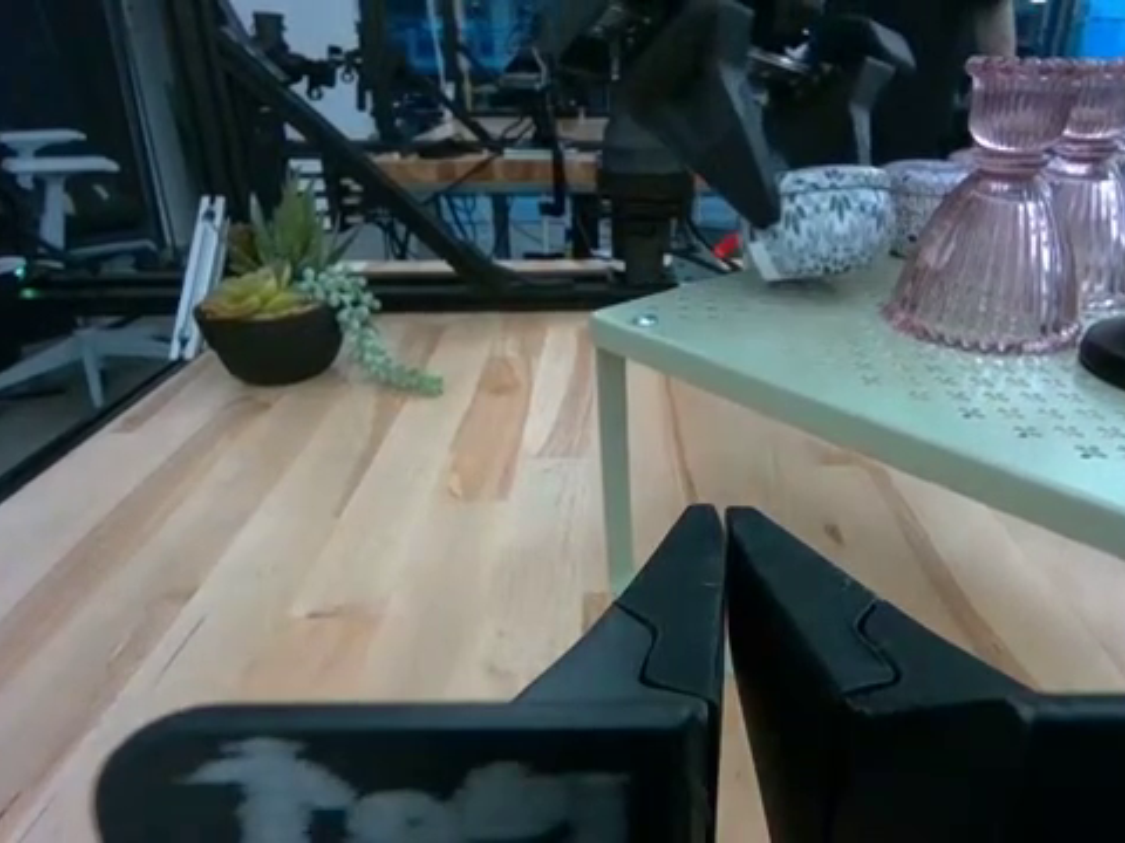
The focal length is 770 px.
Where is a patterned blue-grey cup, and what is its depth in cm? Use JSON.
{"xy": [826, 237], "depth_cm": 28.7}
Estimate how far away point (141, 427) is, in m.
0.500
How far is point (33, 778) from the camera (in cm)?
26.4
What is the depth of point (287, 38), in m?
1.901
